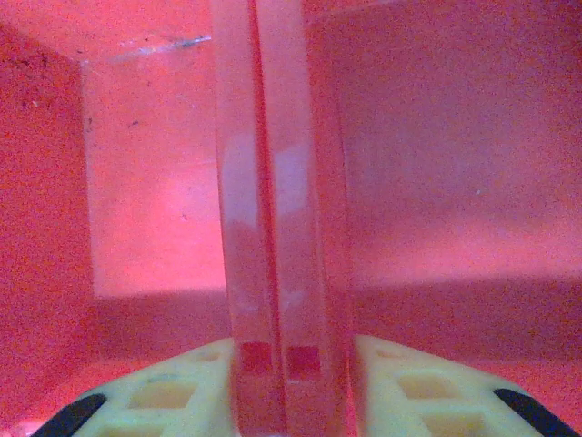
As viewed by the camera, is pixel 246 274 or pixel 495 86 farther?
pixel 495 86

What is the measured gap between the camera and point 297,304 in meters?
0.069

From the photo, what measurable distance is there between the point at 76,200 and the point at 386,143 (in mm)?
138

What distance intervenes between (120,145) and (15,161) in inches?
1.63

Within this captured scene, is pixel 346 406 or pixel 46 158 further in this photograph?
pixel 46 158

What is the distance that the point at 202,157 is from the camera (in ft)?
0.512

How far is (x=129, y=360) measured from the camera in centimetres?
16.2

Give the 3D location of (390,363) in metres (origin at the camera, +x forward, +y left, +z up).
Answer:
(0.073, -0.020, -0.030)

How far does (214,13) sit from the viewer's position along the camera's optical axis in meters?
0.075

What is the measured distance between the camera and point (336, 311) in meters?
0.086

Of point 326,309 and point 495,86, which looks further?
point 495,86

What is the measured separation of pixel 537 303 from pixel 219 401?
11.9cm

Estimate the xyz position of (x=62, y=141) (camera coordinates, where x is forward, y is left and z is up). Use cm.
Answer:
(15.5, 10.2, 3.4)

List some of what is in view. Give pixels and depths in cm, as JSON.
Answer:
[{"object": "red divider wall", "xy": [281, 227], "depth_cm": 7.0}]

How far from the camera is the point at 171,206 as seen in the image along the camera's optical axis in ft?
0.521

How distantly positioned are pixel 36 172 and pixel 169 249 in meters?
0.061

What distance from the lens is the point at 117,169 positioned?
164 millimetres

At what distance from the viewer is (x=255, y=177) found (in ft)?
0.237
